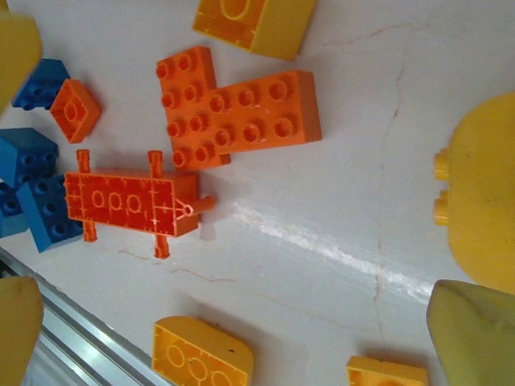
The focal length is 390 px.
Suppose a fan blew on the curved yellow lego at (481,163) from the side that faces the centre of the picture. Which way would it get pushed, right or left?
Right
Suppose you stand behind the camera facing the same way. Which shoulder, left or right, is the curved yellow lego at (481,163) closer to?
Right
